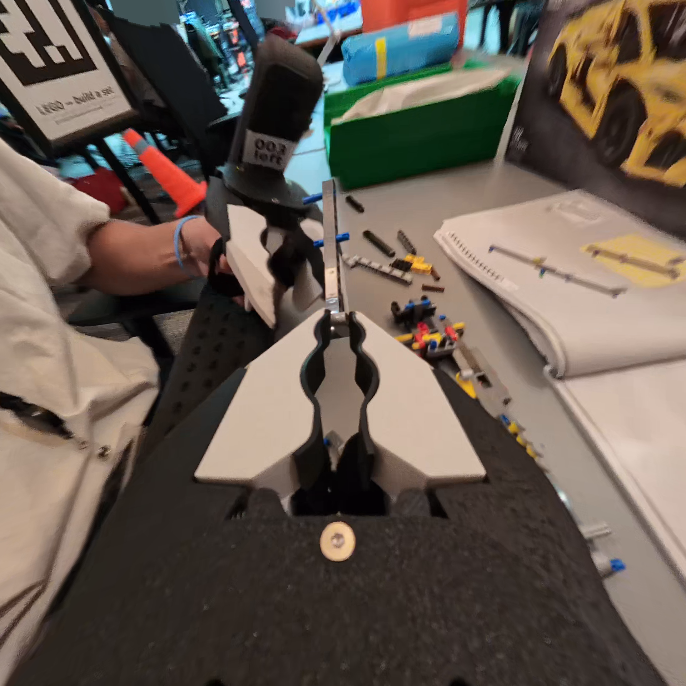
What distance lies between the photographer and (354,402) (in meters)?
0.247

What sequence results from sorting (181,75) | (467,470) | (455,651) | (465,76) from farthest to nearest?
(181,75)
(465,76)
(467,470)
(455,651)

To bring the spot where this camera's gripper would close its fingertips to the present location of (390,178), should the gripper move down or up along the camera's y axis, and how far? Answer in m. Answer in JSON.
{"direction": "up", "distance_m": 0.271}

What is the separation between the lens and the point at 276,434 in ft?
0.240

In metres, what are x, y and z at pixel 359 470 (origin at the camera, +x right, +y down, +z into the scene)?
(0.012, 0.091, 0.206)

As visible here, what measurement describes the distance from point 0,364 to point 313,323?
28.3 cm

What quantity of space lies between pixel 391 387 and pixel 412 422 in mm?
14

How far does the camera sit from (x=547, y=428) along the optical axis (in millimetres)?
207

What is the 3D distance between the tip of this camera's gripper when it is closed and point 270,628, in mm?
125

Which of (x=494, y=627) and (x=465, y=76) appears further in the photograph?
(x=465, y=76)

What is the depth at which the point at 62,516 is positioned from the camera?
22.3 centimetres

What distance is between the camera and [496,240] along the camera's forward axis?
13.74 inches

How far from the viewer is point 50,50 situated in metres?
0.483

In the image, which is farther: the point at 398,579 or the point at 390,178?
the point at 390,178

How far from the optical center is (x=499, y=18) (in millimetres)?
1165

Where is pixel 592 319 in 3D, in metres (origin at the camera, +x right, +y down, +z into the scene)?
(0.200, -0.019, 0.231)

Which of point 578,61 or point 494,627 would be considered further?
point 578,61

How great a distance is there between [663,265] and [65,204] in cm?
63.4

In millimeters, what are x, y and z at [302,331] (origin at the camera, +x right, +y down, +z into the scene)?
(-16, -5, 114)

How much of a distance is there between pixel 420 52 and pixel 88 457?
1341mm

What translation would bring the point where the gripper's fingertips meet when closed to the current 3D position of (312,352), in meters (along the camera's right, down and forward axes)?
(-0.010, 0.019, -0.050)

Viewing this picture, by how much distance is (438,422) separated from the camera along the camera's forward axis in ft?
0.250

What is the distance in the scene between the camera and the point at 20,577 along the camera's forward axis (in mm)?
199

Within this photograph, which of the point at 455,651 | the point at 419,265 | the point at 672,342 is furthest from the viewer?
the point at 419,265

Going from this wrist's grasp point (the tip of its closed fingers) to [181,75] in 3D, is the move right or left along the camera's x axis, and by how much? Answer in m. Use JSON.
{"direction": "left", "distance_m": 0.620}

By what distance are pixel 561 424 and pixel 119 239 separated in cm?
50.1

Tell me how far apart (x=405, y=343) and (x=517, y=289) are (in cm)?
11.9
